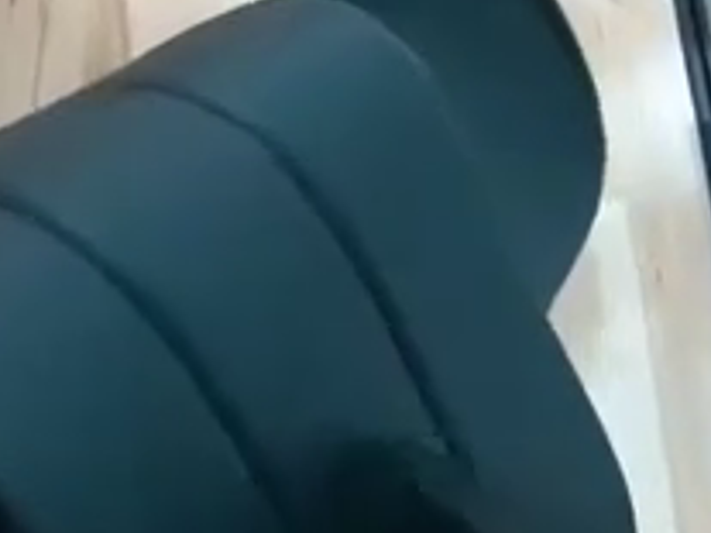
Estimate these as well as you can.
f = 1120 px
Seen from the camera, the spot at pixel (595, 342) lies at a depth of 11.4 in.
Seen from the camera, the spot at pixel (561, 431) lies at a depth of 5.1 in.
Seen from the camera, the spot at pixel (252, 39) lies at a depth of 4.9 in.
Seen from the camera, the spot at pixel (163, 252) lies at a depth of 4.0 in.
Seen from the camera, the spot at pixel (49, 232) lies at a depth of 3.8 in.
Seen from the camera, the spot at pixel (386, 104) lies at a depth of 4.8 in.
